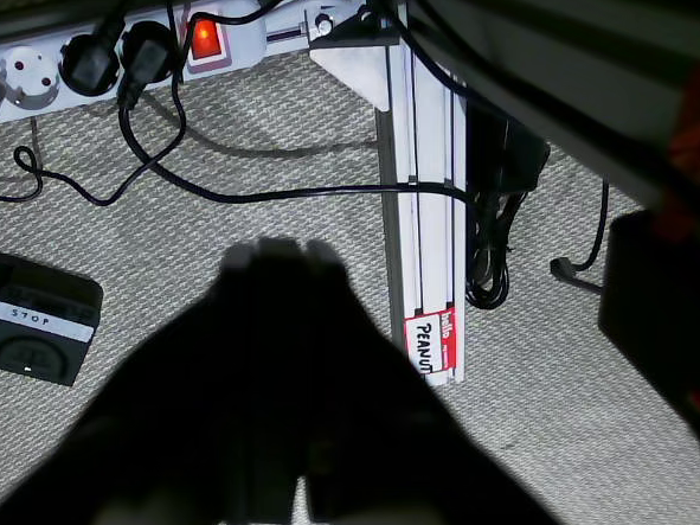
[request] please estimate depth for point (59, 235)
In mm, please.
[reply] Approximately 558 mm
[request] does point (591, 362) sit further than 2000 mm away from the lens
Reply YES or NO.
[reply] NO
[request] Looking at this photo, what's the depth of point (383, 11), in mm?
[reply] Approximately 422 mm
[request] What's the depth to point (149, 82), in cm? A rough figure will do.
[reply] Approximately 42 cm
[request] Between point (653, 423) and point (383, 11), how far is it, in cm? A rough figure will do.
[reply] Approximately 69 cm
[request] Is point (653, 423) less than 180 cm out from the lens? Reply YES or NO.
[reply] YES
